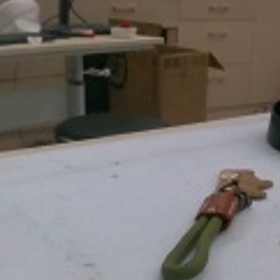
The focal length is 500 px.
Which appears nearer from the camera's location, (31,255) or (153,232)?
(31,255)

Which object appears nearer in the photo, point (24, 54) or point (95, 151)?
point (95, 151)

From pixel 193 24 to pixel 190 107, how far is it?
66.0cm

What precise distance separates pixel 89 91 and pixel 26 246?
249.2 cm

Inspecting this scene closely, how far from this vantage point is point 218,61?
304.2 cm

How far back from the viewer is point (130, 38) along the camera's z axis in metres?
1.786

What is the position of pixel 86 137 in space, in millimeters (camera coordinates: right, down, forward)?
(-133, -4, 1249)

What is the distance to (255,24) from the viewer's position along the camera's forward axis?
3132 mm

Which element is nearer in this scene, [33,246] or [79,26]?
[33,246]

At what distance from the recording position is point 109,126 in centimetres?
136.2

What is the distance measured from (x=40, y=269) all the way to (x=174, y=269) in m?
0.071

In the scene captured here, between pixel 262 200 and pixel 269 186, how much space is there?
0.026 meters

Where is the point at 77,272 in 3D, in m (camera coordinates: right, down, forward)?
(-0.033, 0.069, 0.257)

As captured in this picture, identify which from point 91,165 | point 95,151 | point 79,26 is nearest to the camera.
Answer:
point 91,165

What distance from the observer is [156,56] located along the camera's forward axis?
7.626 ft

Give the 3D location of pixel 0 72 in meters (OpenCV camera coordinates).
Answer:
(-0.548, -0.261, 1.990)

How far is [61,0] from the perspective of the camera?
205.6 centimetres

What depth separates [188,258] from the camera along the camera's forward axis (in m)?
0.270

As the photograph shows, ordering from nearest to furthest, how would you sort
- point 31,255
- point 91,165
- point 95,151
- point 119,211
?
point 31,255, point 119,211, point 91,165, point 95,151

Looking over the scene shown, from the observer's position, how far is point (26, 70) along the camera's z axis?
204.5 centimetres

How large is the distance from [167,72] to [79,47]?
80.8 centimetres

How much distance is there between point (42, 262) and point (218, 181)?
170mm

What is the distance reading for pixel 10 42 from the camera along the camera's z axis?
156.7 cm
